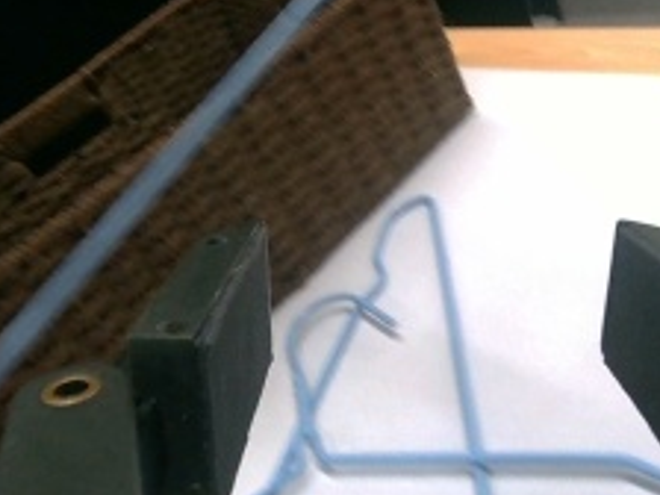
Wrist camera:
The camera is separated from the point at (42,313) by 30.4 cm.
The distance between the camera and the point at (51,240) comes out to 29.8 cm.
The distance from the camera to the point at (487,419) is 26.7 cm.
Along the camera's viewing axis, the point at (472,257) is 34.3 cm out.
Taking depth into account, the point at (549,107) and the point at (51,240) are 31.0 cm apart.
